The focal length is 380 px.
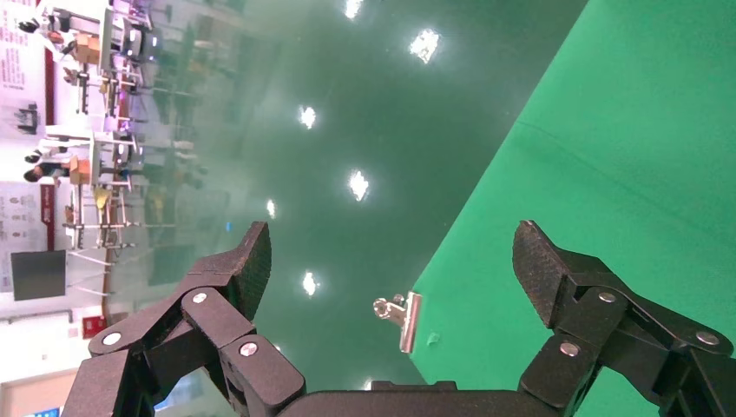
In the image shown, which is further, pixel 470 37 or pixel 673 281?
pixel 470 37

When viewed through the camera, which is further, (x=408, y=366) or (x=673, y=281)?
(x=408, y=366)

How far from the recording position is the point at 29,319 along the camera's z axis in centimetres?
434.9

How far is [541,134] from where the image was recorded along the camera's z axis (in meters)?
0.337

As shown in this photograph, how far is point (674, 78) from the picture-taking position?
0.263 m

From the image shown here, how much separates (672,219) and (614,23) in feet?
0.513

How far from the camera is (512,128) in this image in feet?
1.176

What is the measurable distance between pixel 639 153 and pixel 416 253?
0.250m

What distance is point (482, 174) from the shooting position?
15.27 inches

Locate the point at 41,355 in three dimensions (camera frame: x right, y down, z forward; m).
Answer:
(-3.706, 1.613, 4.235)

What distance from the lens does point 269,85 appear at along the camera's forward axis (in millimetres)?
814

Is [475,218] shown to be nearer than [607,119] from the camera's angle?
No

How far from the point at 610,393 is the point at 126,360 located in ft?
1.139

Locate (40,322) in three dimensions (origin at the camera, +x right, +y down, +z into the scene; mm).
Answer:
(-3846, 1283, 4380)

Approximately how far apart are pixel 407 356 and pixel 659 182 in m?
0.332

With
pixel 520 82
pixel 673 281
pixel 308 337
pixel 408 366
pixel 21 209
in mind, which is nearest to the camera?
pixel 673 281

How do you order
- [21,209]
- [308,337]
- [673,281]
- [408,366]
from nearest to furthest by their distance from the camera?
[673,281] → [408,366] → [308,337] → [21,209]

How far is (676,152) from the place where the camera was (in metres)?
0.263

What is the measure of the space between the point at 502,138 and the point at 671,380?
1.002 feet

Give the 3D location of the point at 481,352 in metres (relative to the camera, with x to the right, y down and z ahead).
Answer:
(0.116, 0.144, 0.390)

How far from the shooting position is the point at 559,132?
1.065ft

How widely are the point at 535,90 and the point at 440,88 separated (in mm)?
116

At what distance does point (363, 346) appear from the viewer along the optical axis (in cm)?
54.8
